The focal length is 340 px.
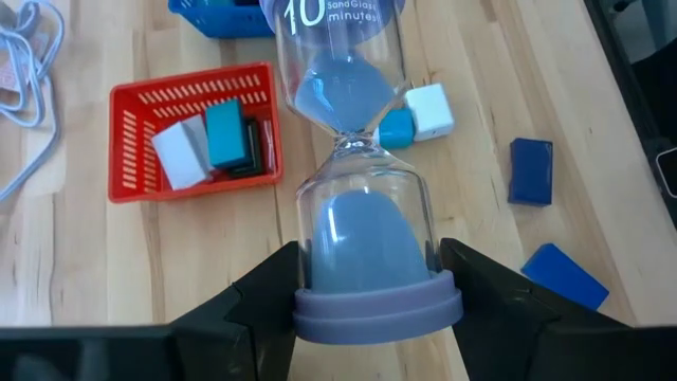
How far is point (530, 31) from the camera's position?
0.36m

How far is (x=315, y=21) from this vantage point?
0.09 meters

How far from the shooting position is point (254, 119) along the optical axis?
1.112ft

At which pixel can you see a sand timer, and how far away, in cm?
(354, 159), 8.8 cm

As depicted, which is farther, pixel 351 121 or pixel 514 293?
pixel 351 121

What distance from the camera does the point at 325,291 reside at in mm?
79

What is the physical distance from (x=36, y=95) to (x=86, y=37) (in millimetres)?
92

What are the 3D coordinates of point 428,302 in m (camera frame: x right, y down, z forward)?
(0.019, 0.023, 0.074)

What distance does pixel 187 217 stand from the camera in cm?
33.5

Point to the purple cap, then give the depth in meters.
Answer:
[376,308], 0.071 meters

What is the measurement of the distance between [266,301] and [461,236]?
11.04 inches

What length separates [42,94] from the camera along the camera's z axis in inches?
14.54

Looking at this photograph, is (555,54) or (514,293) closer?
(514,293)

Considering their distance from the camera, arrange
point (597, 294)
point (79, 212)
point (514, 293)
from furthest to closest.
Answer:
point (79, 212) → point (597, 294) → point (514, 293)

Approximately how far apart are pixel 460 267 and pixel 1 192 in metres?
0.46

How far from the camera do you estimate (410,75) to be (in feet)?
1.17

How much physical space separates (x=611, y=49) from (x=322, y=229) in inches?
16.46

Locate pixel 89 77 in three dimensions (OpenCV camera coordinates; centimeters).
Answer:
(-28.0, -12.9, 37.7)

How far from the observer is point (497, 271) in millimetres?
80
